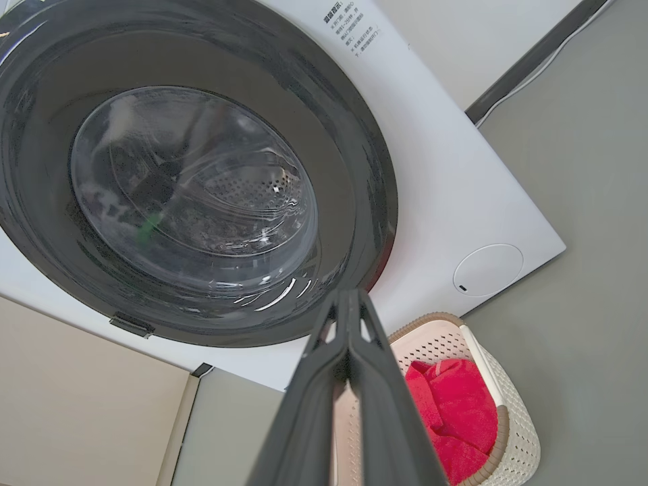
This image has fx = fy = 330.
| real distance the washing machine at 445,169 to the laundry basket at 522,438 | 29 centimeters |
| real distance the surface at 200,128 to the surface at 523,20 | 71 centimeters |
| real distance the surface at 480,310 to the surface at 360,117 | 39 centimeters |
| real distance the surface at 588,408 to the surface at 250,246 | 47 centimeters |
| the laundry basket at 522,438 z distance from camera | 31 centimeters |
| depth excess of the surface at 250,246 over the washing machine at 445,169 | 11 centimeters |
| the surface at 523,20 minus the surface at 360,117 depth | 35 centimeters |
| farther object (the surface at 474,259 | the surface at 480,310) | the surface at 480,310 |
